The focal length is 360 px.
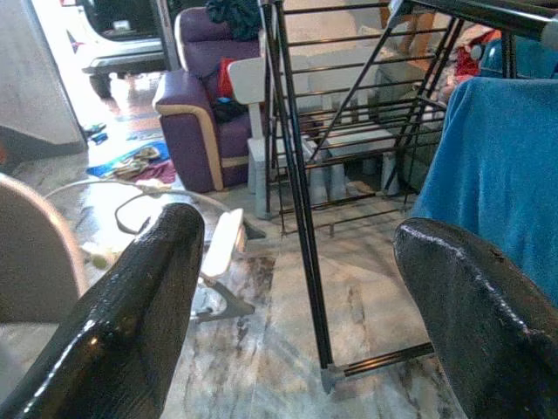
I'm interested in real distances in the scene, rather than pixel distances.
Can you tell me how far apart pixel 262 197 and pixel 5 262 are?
108.6cm

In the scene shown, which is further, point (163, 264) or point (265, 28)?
point (265, 28)

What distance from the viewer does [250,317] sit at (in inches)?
41.60

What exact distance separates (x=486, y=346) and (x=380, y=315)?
1039 mm

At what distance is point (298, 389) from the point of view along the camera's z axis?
862 mm

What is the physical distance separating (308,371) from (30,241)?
72.9cm

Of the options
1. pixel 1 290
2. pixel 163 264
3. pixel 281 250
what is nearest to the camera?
pixel 163 264

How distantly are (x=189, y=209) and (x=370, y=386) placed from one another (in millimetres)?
910

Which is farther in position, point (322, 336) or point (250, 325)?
point (250, 325)

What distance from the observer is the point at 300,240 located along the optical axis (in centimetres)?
78.3

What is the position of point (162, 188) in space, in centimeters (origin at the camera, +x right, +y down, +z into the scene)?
(-40.8, -6.7, 121.0)

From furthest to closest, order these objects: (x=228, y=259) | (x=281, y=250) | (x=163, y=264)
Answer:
(x=281, y=250), (x=228, y=259), (x=163, y=264)

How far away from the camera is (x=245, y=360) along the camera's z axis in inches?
36.79

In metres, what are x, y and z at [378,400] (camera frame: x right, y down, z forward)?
(0.228, 0.452, 0.832)

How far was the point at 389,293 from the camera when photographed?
1.100 metres

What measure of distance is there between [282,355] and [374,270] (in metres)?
0.437

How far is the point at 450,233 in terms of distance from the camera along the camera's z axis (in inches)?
3.21

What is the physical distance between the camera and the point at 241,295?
1.129 metres

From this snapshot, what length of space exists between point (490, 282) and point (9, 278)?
1.505ft

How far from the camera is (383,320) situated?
1017 millimetres

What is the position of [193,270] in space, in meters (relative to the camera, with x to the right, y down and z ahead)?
(-0.022, 0.015, 0.089)

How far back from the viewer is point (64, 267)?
0.386 meters

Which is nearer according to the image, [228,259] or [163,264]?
[163,264]
